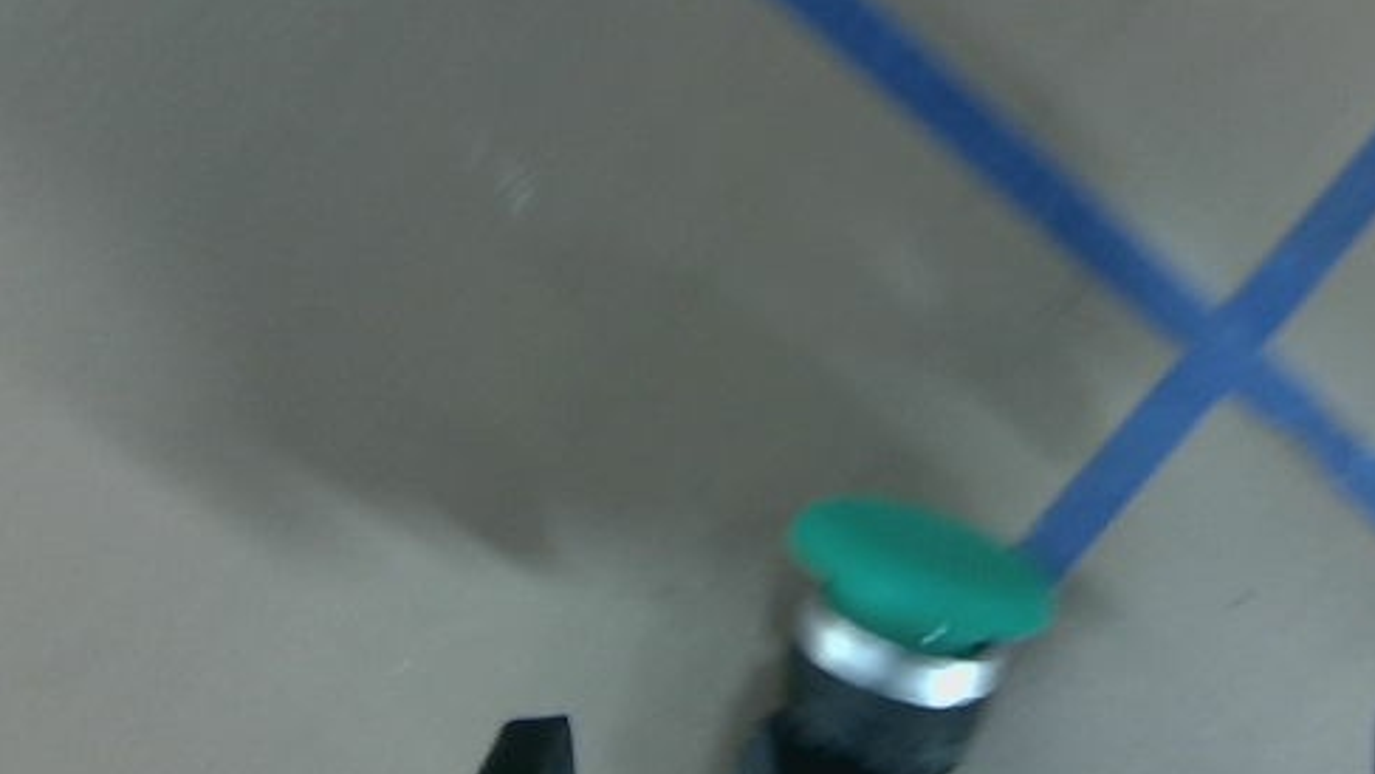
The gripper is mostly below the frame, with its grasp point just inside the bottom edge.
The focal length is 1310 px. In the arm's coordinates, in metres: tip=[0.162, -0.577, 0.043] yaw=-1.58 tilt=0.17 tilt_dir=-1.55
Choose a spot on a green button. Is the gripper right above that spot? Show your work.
Green button: at (907, 574)
Going straight down, the gripper lands at: (930, 674)
Offset right in the picture ≈ -0.003 m
Offset up in the picture ≈ 0.014 m
Picture right, in the arm's axes = (cos(yaw), sin(yaw)) = (cos(-1.58), sin(-1.58)) = (-0.009, -1.000)
Picture up, in the arm's axes = (-sin(yaw), cos(yaw)) = (1.000, -0.009)
Move = offset right · picture right + offset up · picture up = -0.003 · (-0.009, -1.000) + 0.014 · (1.000, -0.009) = (0.014, 0.003) m
Target = tip + move = (0.162, -0.577) + (0.014, 0.003) = (0.176, -0.574) m
Length of the move = √(0.014² + 0.003²) = 0.014 m
Lined up (within 0.02 m)? 0.014 < 0.02, so yes
